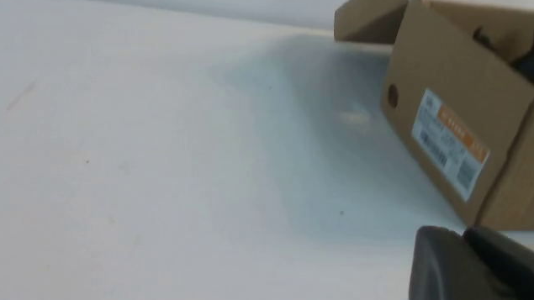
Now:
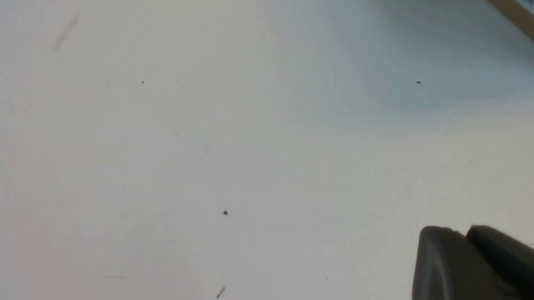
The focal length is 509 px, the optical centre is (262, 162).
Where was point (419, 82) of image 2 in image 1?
[341, 215]
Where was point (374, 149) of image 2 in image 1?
[294, 270]
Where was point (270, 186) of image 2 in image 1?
[193, 290]
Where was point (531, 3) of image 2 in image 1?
[443, 164]
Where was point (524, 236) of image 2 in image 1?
out of view
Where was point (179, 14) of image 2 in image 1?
[138, 104]
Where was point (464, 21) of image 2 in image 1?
[387, 166]
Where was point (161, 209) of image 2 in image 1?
[83, 296]
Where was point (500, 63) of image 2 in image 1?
[411, 211]
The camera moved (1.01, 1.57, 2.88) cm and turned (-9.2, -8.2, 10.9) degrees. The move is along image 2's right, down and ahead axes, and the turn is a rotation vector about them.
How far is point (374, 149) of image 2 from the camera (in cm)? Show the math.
Match in image 1: (294, 270)
Lens distortion: small
Corrected for the turn = (294, 270) rotated by (9.2, 8.2, -10.9) degrees = (379, 174)
Parallax in y = 174 - 149 = 25 px
Pixels from centre = 174 - 162 = 12 px
Depth = (focal length · move down - pixels from centre · move ahead) / parallax = (509 · 1.57 - 12 · 2.88) / 25 = (799.13 - 34.56) / 25 = 764.57 / 25 = 30.6 cm
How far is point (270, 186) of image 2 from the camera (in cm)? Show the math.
Match in image 1: (193, 290)
Lens distortion: small
Corrected for the turn = (193, 290) rotated by (9.2, 8.2, -10.9) degrees = (284, 209)
Parallax in y = 209 - 186 = 23 px
Pixels from centre = 209 - 162 = 47 px
Depth = (focal length · move down - pixels from centre · move ahead) / parallax = (509 · 1.57 - 47 · 2.88) / 23 = (799.13 - 135.36) / 23 = 663.77 / 23 = 28.9 cm
